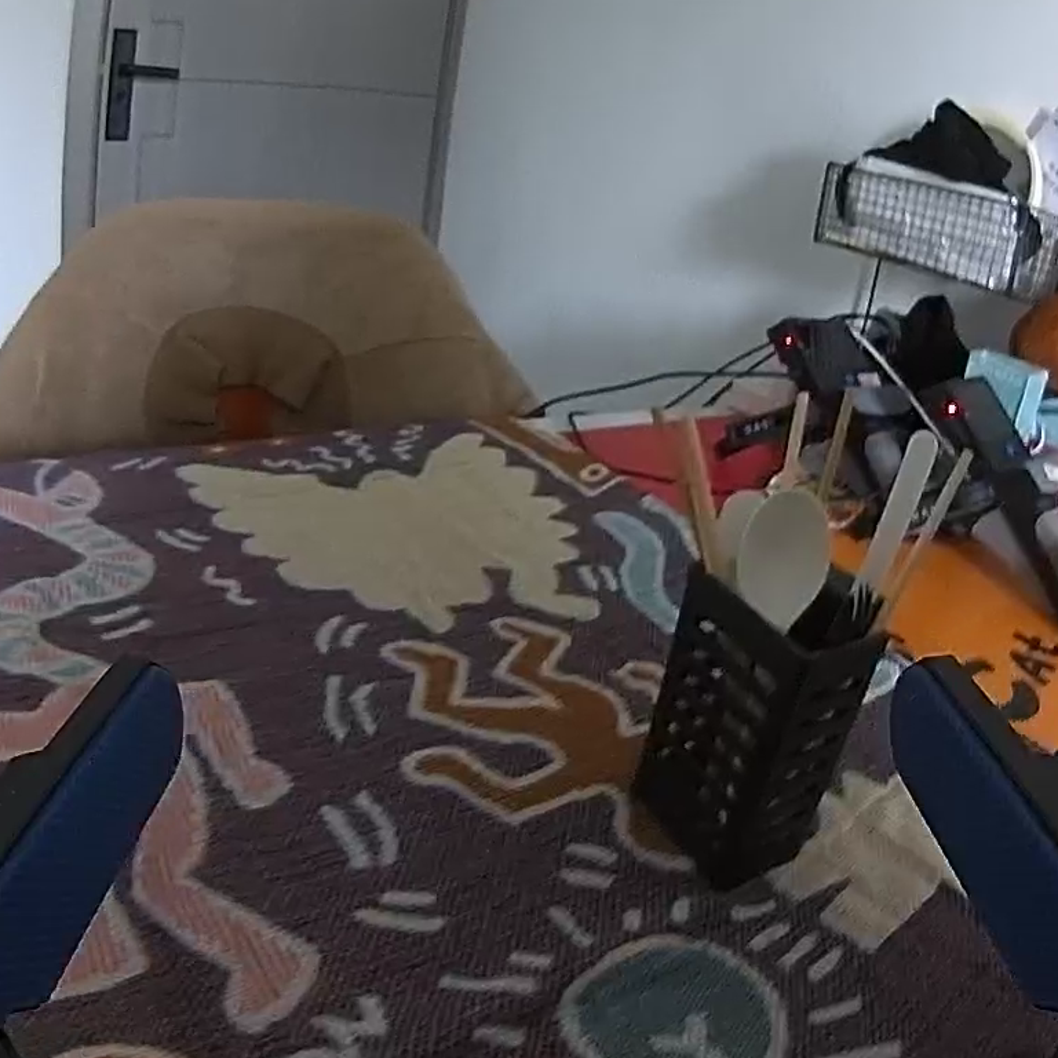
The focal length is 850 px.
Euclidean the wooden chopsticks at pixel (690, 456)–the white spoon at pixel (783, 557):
5.1 cm
